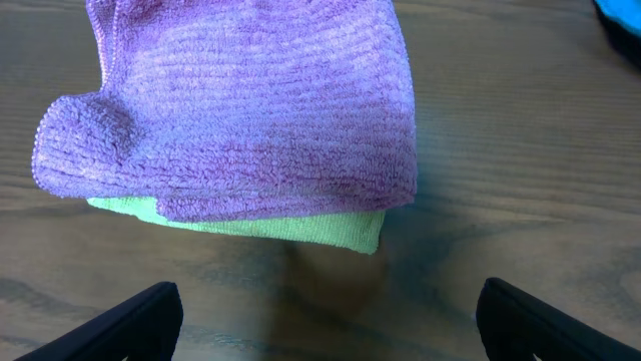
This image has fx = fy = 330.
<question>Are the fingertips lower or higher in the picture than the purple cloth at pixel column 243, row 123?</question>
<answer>The fingertips are lower in the picture.</answer>
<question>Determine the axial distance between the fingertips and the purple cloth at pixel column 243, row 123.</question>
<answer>2.9 in more.</answer>
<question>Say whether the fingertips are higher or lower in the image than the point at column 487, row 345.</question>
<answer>In the image, the fingertips appear higher than the point at column 487, row 345.</answer>
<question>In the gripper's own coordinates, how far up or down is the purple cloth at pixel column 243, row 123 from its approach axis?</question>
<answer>It's 1.2 in up in the gripper's frame.</answer>
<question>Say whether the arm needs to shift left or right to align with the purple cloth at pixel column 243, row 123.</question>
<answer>Left.</answer>
